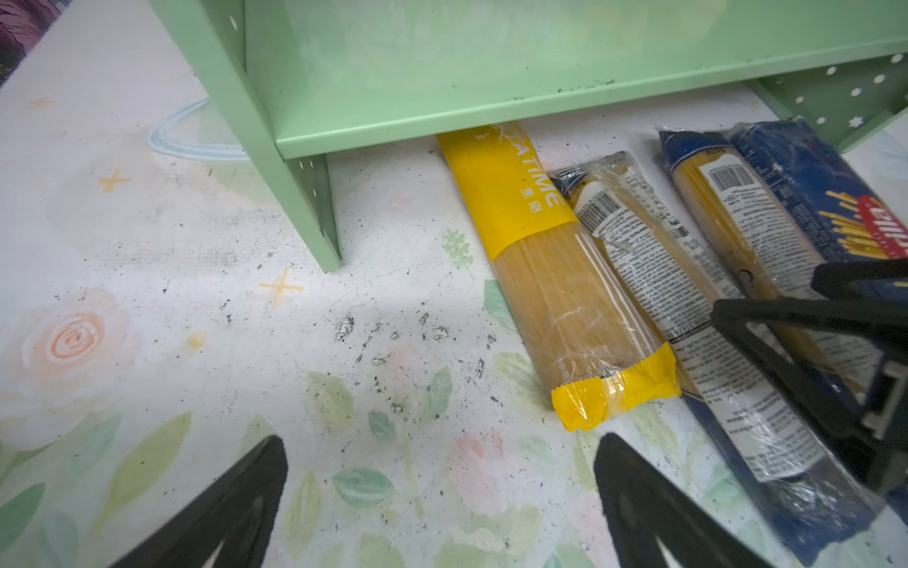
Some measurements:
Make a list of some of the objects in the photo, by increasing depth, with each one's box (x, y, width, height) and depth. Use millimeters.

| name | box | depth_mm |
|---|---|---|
| green metal shelf | [150, 0, 758, 270] | 154 |
| yellow spaghetti package | [437, 123, 243, 308] | 200 |
| yellow spaghetti package | [660, 131, 221, 263] | 242 |

